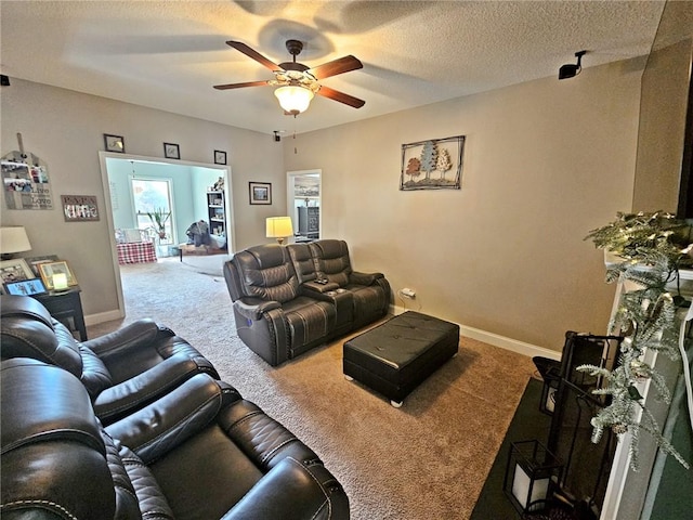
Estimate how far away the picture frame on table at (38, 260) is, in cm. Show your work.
Opposite edges: (25, 258), (59, 258)
Real size ≈ 35.8 cm
Size in pixels = 59 - 25 = 34 px
Focal length ≈ 290 px
Distance from the camera = focal length × real size / size in pixels = 290 × 35.8 / 34 = 305.4 cm
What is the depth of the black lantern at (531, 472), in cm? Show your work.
Opposite edges: (531, 439), (531, 513)
Real size ≈ 35.4 cm
Size in pixels = 513 - 439 = 74 px
Distance from the camera = focal length × real size / size in pixels = 290 × 35.4 / 74 = 138.7 cm
